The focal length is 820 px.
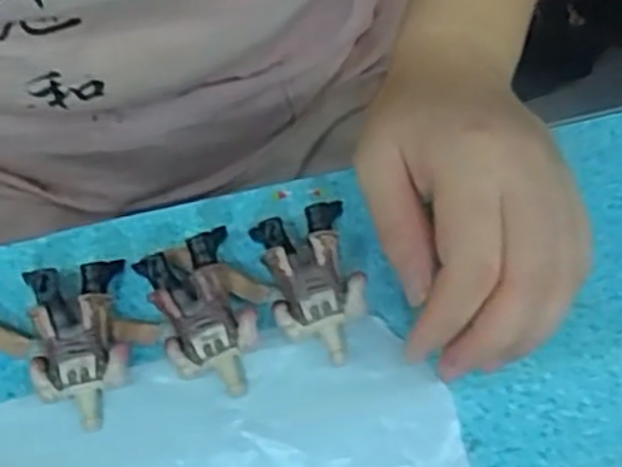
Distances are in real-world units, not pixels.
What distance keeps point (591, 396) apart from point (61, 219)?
1.013 feet

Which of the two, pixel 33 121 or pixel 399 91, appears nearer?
pixel 399 91

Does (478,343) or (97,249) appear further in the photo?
(97,249)

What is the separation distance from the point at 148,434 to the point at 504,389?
0.134 m

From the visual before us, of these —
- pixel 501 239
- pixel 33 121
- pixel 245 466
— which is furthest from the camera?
pixel 33 121

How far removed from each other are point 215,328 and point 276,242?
4.0 centimetres

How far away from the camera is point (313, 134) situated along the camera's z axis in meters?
0.485

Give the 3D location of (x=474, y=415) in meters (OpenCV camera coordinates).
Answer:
(0.061, 0.068, 0.307)

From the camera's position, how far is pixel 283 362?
1.017 feet

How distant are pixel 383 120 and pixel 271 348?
0.314 ft

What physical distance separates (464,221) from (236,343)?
0.094 m

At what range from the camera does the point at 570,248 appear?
0.920 ft

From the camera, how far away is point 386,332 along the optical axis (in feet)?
1.039

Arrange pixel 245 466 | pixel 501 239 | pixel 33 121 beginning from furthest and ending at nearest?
pixel 33 121
pixel 245 466
pixel 501 239

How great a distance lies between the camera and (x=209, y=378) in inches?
12.08

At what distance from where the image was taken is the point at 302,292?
0.303 metres

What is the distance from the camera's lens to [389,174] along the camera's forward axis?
11.72 inches

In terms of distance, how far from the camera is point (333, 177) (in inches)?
13.29

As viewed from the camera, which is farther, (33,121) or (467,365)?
(33,121)

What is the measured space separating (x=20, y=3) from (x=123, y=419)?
0.498 ft

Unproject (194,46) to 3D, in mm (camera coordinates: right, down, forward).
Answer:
(-49, -78, 341)

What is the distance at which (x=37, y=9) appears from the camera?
0.284 metres

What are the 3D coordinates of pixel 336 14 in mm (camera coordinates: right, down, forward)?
(14, -116, 432)
